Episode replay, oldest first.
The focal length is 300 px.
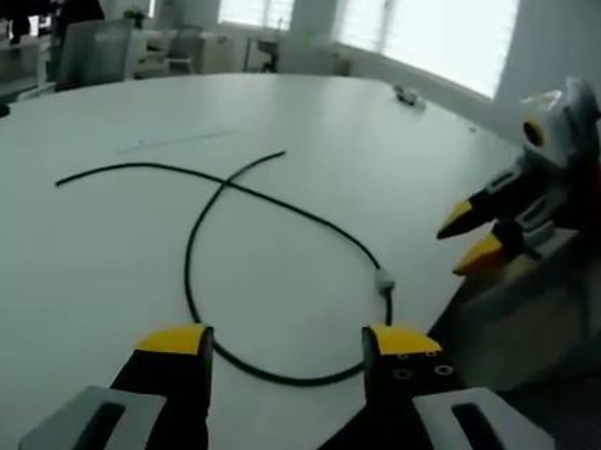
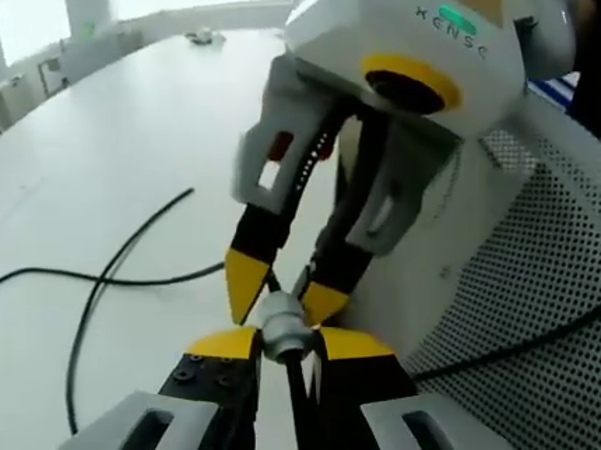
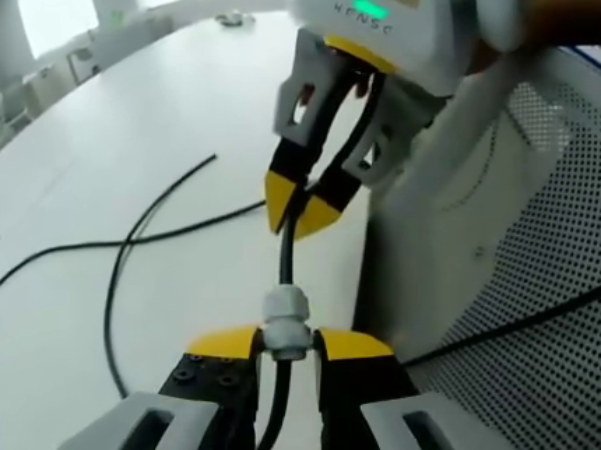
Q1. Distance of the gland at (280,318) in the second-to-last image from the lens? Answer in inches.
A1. 4.6in.

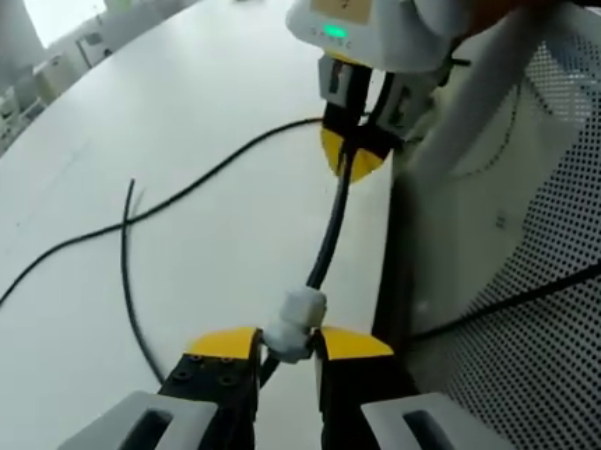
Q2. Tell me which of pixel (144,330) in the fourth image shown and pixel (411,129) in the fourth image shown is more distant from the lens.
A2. Pixel (144,330) in the fourth image shown.

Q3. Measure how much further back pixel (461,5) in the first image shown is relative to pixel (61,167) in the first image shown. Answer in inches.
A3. 45.0in.

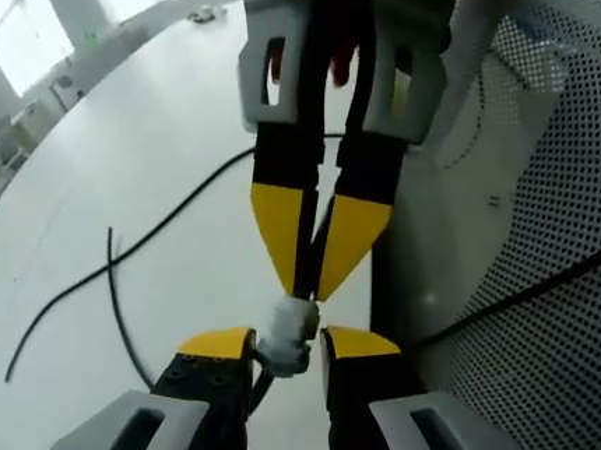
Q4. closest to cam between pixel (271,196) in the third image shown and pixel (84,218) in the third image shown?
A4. Pixel (271,196) in the third image shown.

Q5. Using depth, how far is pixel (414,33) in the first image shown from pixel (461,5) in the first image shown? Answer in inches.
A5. 19.9in.

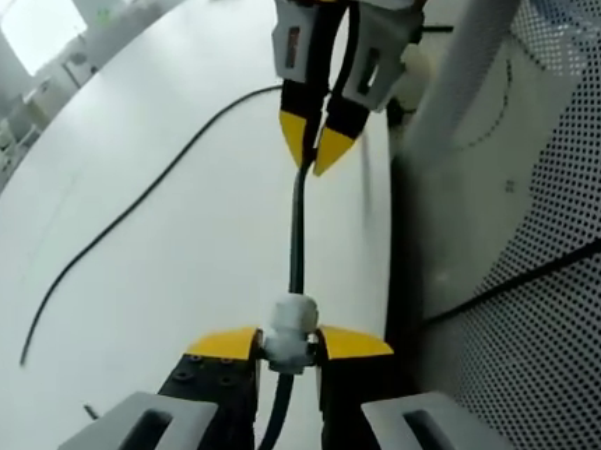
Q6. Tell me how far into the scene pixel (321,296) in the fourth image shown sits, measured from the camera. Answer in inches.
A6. 4.8in.

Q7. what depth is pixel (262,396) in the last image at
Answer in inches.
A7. 7.9in.

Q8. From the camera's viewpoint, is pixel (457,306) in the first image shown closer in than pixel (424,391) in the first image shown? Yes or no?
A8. No.

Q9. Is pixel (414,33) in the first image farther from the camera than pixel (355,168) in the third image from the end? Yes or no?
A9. Yes.

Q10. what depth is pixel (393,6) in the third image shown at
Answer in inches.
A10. 2.5in.

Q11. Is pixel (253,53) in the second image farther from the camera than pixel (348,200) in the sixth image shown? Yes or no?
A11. Yes.

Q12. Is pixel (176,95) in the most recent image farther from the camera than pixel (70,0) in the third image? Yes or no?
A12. No.

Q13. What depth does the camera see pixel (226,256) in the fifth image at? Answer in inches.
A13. 11.5in.

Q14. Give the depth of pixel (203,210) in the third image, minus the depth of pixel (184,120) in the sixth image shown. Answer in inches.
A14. -3.7in.

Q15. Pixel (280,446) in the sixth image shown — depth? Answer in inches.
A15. 6.9in.

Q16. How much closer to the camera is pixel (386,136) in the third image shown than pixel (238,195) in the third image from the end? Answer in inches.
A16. 7.1in.

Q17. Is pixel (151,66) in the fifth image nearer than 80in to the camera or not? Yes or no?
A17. Yes.

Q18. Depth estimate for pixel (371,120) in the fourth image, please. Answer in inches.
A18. 7.2in.

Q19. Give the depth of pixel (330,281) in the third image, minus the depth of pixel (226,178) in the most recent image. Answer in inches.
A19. -2.5in.

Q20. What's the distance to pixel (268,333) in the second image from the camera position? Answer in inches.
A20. 4.5in.

